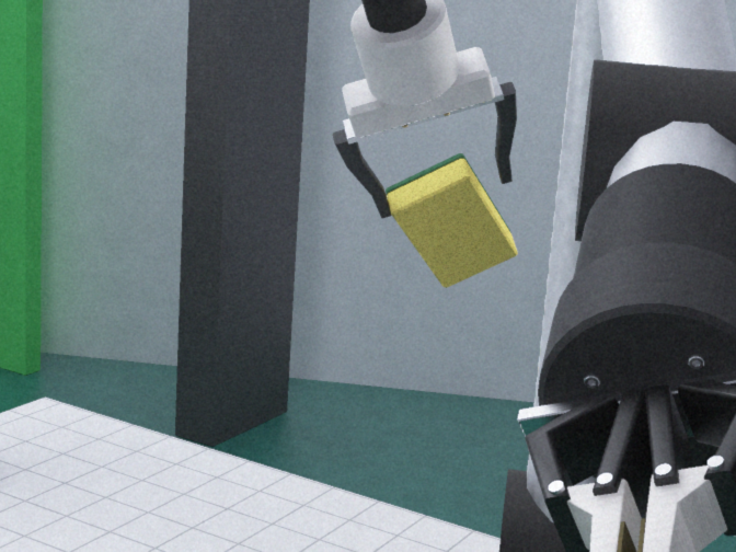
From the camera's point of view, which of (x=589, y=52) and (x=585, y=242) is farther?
(x=589, y=52)

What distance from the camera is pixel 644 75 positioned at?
54.3cm

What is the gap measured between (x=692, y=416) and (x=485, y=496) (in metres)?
2.542

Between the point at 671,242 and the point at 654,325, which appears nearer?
the point at 654,325

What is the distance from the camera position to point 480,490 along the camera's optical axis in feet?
9.643

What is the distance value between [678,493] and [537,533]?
477 mm

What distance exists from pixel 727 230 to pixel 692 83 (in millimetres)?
107

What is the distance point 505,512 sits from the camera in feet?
2.747

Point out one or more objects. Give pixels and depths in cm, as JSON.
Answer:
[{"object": "sponge", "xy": [451, 220], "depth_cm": 111.4}]

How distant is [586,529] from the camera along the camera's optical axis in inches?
15.03

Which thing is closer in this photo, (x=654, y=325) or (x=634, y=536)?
(x=634, y=536)

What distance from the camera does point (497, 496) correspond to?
2910mm

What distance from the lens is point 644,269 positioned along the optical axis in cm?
41.9

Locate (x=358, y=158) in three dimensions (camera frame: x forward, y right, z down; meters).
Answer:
(1.060, -0.008, -0.095)

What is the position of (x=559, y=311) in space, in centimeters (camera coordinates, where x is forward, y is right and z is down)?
(44.1, 6.5, 1.2)

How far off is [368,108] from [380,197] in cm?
10.9

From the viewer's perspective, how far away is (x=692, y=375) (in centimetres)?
40.9

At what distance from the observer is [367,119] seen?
101.6 cm
